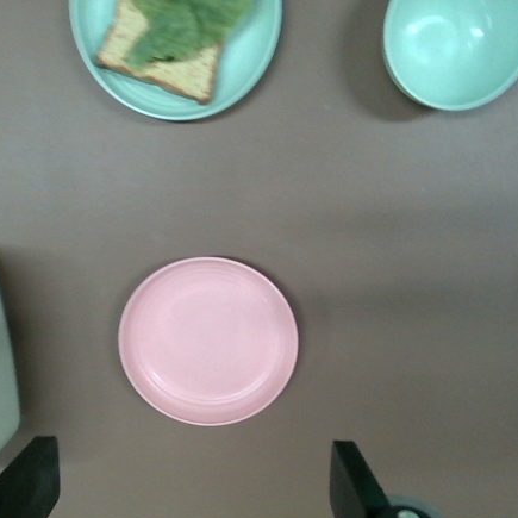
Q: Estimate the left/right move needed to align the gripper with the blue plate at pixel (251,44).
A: 36 mm right
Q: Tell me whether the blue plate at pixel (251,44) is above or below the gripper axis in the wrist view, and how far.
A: 279 mm up
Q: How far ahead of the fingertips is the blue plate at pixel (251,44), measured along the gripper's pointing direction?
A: 314 mm
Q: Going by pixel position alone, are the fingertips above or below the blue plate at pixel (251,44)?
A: below
